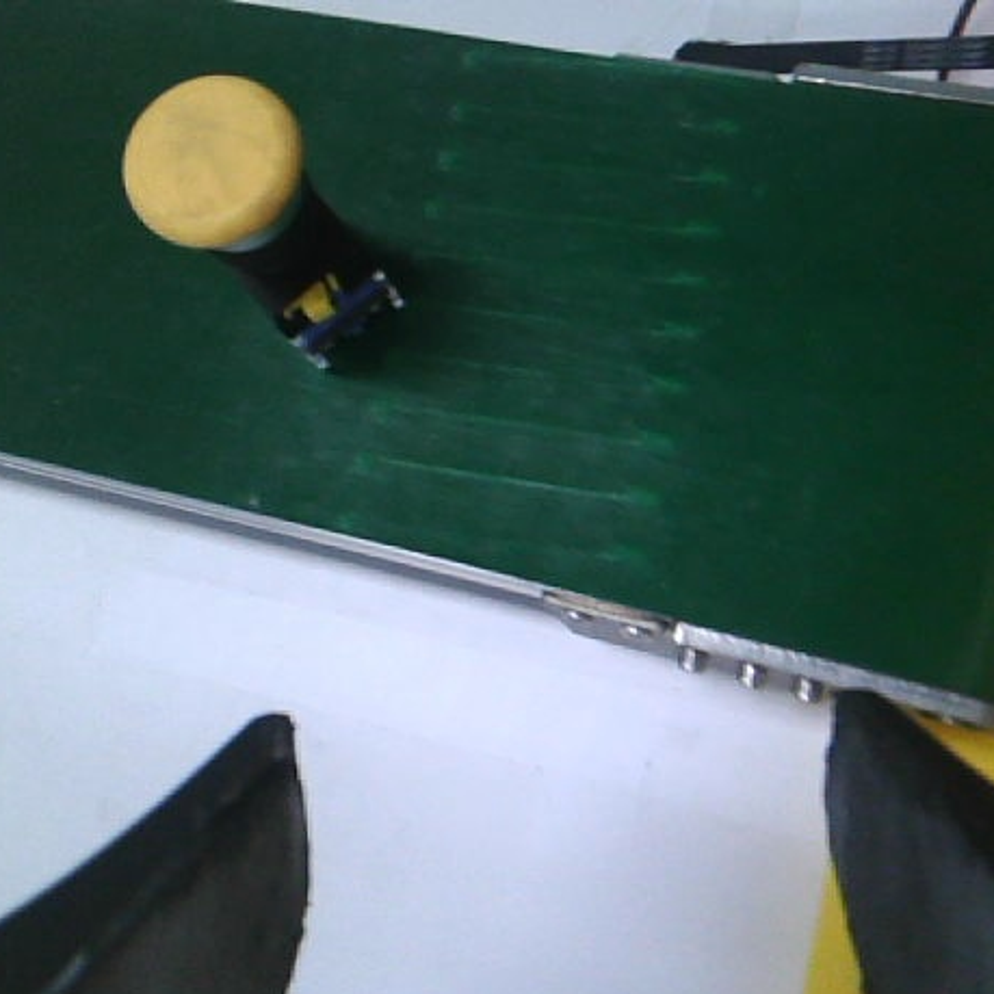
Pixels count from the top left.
Is the gripper lined up with the yellow button to within 0.04 meters? Reply YES or NO. -> NO
What advance is still needed to bring the fingertips level with the yellow button? A rough figure will do. -> 0.13 meters
